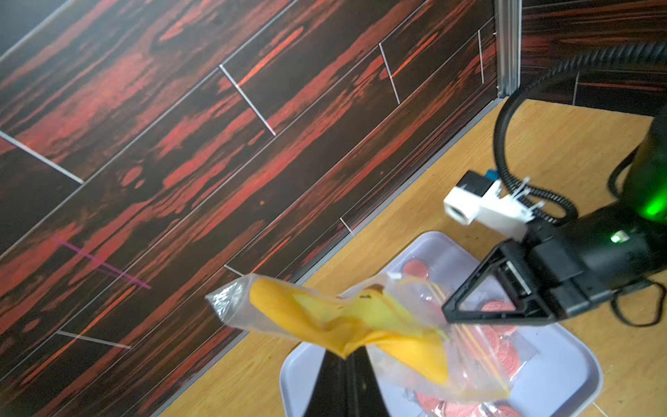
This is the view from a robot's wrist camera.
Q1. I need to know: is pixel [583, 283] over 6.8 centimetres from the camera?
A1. yep

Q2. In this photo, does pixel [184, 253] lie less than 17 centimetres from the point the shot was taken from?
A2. nope

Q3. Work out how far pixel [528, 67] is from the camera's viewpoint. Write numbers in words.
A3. fifty-one centimetres

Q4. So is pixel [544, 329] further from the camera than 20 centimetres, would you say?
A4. yep

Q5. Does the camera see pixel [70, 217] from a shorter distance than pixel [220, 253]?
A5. yep

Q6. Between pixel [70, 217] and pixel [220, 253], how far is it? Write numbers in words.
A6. twenty centimetres

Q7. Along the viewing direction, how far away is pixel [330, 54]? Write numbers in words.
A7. thirty-seven centimetres

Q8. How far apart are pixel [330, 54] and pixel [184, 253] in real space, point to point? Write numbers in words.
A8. thirty-nine centimetres

